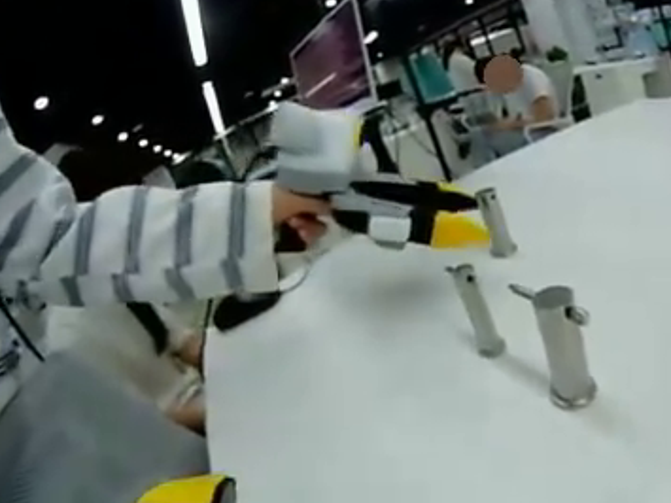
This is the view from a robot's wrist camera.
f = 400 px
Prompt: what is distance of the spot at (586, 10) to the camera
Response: 4.013 meters.

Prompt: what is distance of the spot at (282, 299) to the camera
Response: 0.535 meters.

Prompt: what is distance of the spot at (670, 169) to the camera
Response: 0.356 meters.

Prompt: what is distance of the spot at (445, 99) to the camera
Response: 1.817 meters.

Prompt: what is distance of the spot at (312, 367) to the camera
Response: 0.336 meters.

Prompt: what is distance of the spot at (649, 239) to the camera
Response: 0.258 meters.

